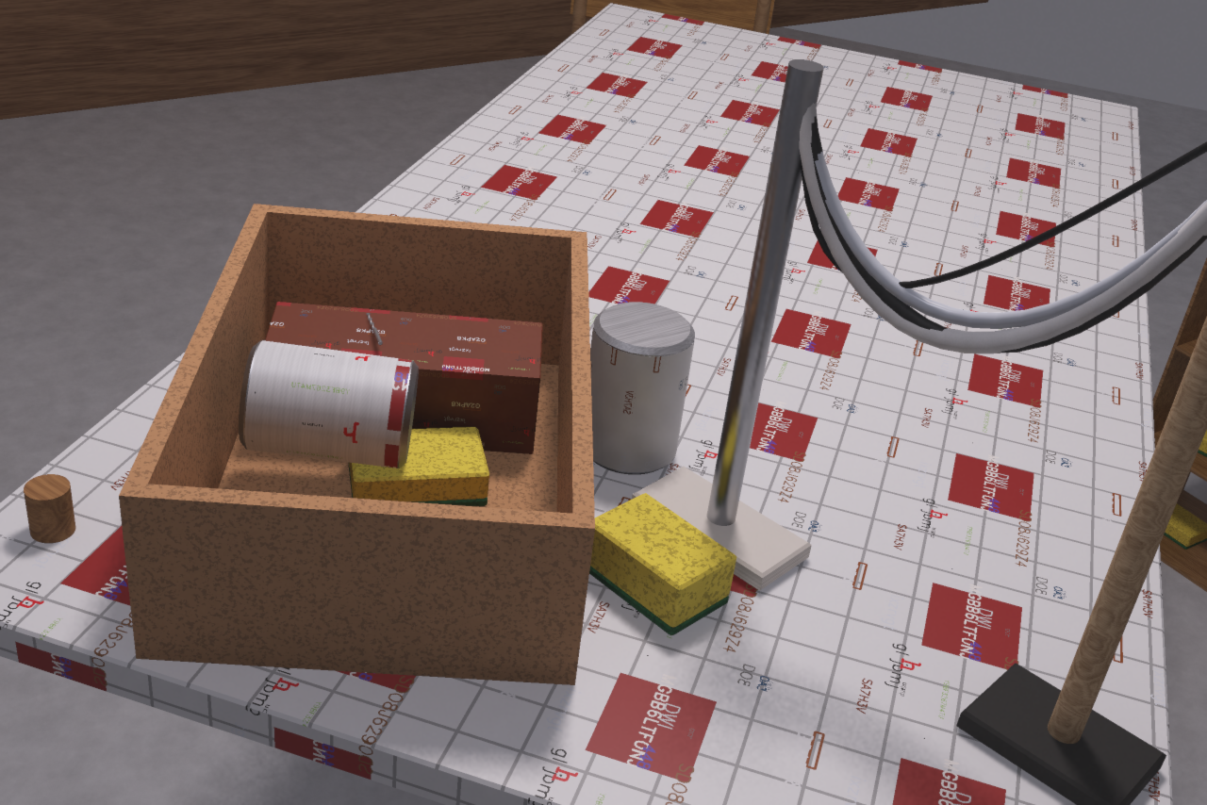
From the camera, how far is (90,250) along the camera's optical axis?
3.186 m

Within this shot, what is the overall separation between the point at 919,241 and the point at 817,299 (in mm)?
198

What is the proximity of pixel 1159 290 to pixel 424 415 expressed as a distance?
307.2cm

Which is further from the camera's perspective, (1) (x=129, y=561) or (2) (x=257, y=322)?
(2) (x=257, y=322)

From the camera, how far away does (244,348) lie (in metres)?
1.005

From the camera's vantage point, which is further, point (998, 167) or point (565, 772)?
point (998, 167)

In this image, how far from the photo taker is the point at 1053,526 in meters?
1.019

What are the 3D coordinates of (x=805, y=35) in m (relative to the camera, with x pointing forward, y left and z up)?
(5.194, -0.767, 1.393)

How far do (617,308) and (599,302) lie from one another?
0.786ft

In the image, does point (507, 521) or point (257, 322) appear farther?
point (257, 322)

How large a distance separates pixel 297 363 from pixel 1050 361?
2.270 feet

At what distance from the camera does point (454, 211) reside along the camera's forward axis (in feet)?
4.490

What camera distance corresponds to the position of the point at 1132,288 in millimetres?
688

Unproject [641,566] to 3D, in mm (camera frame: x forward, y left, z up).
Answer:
(871, -24, -105)

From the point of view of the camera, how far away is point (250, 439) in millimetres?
898

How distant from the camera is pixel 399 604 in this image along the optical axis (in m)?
0.790

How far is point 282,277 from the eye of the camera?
1.085m
